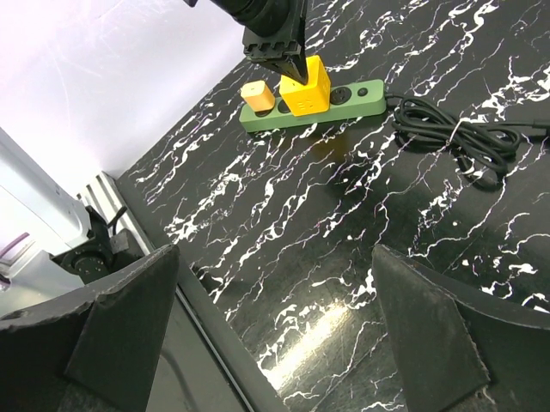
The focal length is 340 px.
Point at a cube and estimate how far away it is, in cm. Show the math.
Position in the image: (308, 99)
Endpoints: (282, 99), (329, 78)
Size in pixels = √((329 − 282)² + (99 − 78)²) = 51 px
True size ≈ 7.9 cm
Depth = focal length × true size / size in pixels = 340 × 7.9 / 51 = 52.7 cm
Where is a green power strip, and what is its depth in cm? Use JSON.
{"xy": [369, 103], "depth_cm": 49.9}
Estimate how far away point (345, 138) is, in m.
0.520
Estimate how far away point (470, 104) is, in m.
0.462
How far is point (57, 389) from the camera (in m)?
0.070
